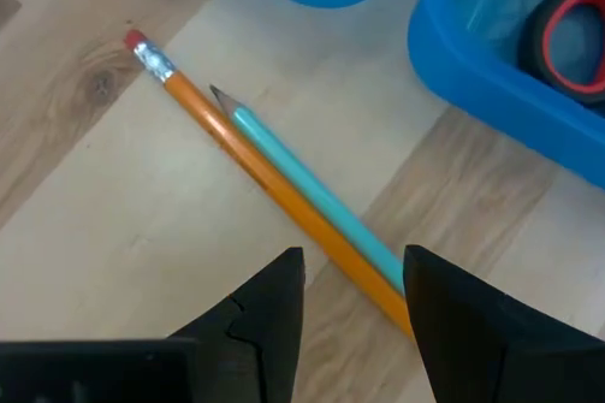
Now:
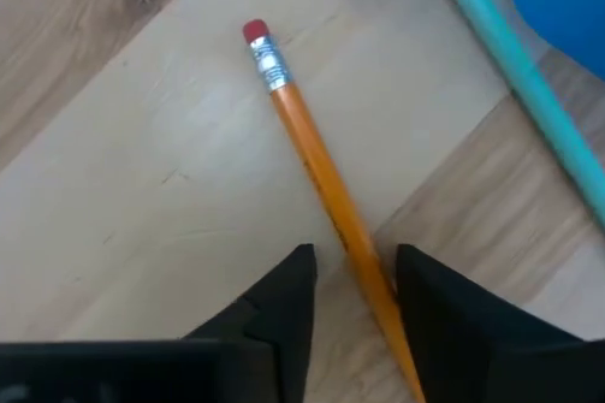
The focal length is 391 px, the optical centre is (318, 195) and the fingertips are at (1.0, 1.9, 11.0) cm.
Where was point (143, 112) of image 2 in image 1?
[114, 179]
